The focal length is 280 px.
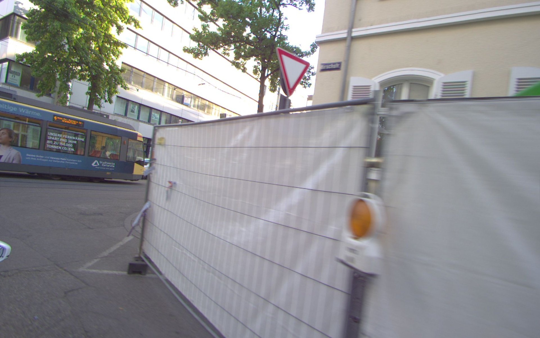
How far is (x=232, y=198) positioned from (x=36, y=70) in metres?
20.9

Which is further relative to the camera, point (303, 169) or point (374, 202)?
point (303, 169)

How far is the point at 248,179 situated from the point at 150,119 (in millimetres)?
29514

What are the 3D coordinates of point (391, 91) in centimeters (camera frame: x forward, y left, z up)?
(127, -55, 37)

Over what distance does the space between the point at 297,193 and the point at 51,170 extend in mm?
14543

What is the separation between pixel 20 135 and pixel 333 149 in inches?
578

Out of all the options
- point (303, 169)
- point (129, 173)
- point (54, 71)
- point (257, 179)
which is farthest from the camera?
point (54, 71)

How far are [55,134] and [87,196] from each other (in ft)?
15.6

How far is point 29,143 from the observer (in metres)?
13.2

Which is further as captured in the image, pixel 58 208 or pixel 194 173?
pixel 58 208

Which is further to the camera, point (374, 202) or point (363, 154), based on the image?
point (363, 154)

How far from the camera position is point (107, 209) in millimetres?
8238

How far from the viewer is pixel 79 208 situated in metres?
7.66

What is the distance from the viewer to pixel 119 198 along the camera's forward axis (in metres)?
10.9

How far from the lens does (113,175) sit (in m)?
14.8

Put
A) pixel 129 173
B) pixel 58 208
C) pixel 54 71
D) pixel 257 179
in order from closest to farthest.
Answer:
pixel 257 179 < pixel 58 208 < pixel 129 173 < pixel 54 71

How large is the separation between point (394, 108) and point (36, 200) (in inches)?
390

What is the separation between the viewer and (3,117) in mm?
11021

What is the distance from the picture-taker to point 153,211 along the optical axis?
907cm

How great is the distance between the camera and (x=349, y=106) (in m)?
1.49

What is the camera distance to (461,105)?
111cm

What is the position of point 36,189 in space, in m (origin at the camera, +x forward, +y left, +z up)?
(10.15, 8.57, -0.44)

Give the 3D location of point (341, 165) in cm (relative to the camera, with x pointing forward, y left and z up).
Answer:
(155, -39, 6)
